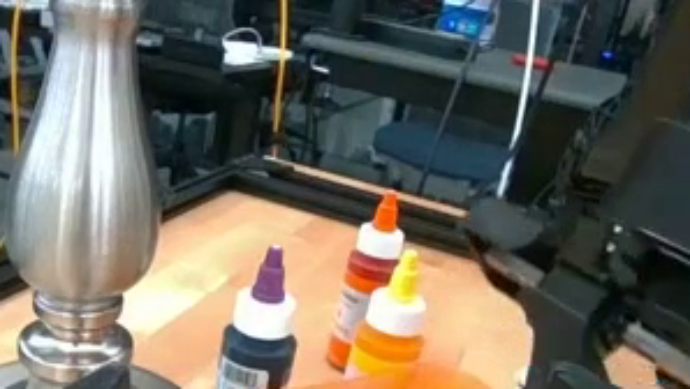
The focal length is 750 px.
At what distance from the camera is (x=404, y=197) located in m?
0.88

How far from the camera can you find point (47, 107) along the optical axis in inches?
10.68

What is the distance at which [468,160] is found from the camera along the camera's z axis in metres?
1.74

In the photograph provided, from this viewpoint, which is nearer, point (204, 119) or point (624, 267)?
point (624, 267)

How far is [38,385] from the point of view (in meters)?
0.28

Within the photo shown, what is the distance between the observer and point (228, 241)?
673 millimetres

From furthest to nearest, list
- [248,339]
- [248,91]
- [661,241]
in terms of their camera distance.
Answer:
[248,91]
[248,339]
[661,241]

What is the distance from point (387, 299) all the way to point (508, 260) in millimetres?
97

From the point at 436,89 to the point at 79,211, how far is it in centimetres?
92.8

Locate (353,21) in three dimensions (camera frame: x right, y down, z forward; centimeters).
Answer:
(0.9, -26.7, 121.5)

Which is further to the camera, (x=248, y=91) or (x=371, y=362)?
(x=248, y=91)

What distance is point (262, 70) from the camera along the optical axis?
7.167ft

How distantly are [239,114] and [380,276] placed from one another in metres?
1.80

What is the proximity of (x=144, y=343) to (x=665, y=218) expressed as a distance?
1.096 feet

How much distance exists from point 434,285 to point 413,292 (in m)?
0.31

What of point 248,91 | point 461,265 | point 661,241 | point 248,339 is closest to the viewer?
point 661,241

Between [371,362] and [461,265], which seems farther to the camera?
[461,265]

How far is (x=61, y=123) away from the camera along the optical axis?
26.9 cm

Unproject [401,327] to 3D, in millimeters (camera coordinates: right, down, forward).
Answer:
(27, 66, 372)

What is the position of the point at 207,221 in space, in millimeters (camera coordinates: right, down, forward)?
(-134, 26, 716)

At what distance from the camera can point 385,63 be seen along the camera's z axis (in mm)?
1164

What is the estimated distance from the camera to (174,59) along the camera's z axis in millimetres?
2102

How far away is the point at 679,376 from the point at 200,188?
58.1 centimetres
